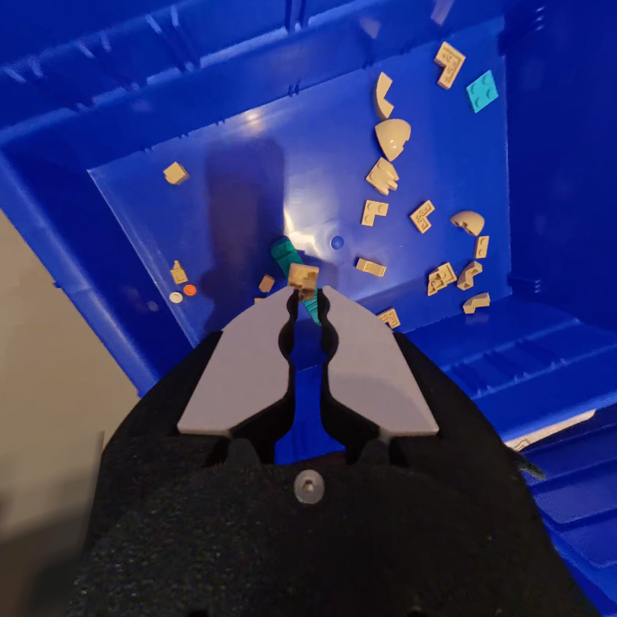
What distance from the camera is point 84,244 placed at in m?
0.14

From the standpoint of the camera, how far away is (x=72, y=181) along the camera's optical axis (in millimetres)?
141

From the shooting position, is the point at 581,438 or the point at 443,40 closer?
the point at 443,40

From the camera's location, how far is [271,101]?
0.497 ft

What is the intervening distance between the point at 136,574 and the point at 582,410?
0.19 m

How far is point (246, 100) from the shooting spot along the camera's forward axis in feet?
0.47

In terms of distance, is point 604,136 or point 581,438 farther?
point 581,438

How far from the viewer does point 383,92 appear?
0.15 metres

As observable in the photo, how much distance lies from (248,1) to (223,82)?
0.04 metres

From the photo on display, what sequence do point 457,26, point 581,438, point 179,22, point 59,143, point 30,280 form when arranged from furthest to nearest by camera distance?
1. point 581,438
2. point 30,280
3. point 457,26
4. point 59,143
5. point 179,22

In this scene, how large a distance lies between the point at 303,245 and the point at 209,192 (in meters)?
0.07

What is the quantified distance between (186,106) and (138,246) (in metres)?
0.09

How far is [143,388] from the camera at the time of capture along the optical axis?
15.5 centimetres

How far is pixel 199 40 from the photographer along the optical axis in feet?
0.31

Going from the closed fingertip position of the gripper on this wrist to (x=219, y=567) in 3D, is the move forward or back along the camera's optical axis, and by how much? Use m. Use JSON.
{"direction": "back", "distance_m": 0.104}

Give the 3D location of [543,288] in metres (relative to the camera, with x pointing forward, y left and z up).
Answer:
(0.191, -0.173, 0.015)

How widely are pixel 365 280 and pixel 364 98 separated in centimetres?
11.5

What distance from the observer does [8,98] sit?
90 millimetres

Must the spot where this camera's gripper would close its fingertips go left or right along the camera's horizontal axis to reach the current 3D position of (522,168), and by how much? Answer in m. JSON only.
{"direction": "right", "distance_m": 0.143}

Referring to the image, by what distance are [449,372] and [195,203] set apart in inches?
7.92

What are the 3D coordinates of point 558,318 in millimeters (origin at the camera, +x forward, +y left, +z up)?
(181, -175, -7)

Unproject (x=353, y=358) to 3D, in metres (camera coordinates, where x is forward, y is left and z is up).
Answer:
(0.084, -0.015, -0.016)

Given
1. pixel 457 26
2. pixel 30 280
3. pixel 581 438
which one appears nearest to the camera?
pixel 457 26

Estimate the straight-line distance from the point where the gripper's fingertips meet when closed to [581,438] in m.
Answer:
0.32

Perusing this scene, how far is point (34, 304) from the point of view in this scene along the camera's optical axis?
17.9 cm

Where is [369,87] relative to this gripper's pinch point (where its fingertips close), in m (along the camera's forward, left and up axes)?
(0.012, -0.037, 0.124)

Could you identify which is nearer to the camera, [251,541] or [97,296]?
[251,541]
